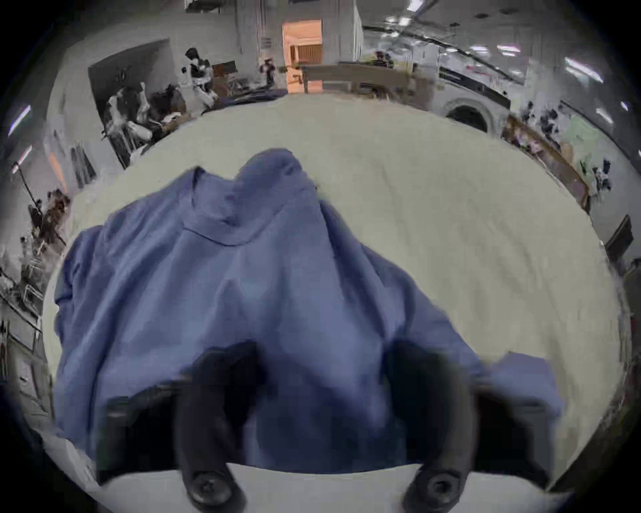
> Check: the spot at (400, 144) nearer than 60 cm to camera? (yes/no)
Yes.
> What's the distance from my viewpoint to the spot at (171, 255)? Reply in plain English.
About 15.8 cm from the camera.
> State how much farther from the camera the spot at (198, 157) is than the spot at (306, 189). Reply in plain English.
About 6.0 cm further away.
> Which one is closer up, the spot at (190, 293) or the spot at (417, 158)? Reply in plain English.
I'd say the spot at (190, 293).
> what depth is the spot at (213, 205) at
Reply in plain English.
The depth is 18.7 cm.
